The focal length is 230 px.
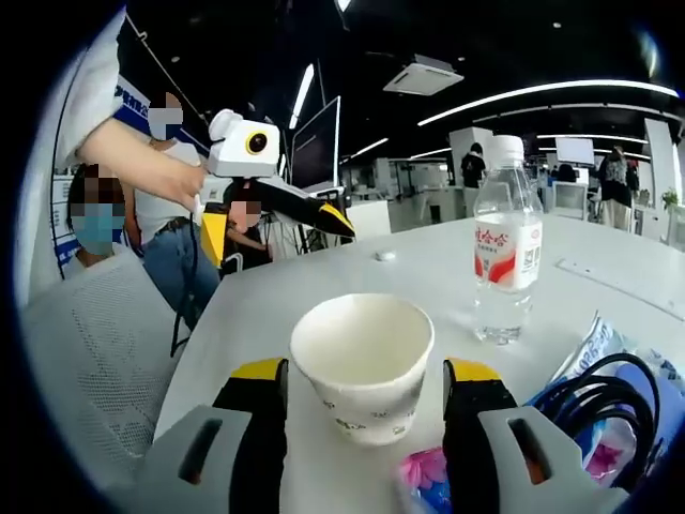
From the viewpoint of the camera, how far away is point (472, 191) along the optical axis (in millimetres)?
2902

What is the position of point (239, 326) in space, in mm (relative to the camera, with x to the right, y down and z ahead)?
(-164, 86, 265)

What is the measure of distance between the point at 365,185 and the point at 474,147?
9.146ft

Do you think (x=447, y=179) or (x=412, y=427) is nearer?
(x=412, y=427)

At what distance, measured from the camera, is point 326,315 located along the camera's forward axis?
125 mm

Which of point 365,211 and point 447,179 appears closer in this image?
point 365,211

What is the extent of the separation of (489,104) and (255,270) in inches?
213.60

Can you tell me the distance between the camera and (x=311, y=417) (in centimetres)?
13.2

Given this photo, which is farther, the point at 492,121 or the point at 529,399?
the point at 492,121

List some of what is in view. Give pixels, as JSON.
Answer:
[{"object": "blue plastic packet", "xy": [605, 454]}]

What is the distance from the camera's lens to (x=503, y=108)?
3448 millimetres

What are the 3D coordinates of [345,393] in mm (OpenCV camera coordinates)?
(-6, 49, 74)

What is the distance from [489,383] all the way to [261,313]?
297 millimetres

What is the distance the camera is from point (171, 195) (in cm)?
20.5

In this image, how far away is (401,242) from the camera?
0.553 meters

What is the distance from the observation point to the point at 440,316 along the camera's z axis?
23.2cm

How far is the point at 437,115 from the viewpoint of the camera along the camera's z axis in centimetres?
396.2

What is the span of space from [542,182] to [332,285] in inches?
140.46
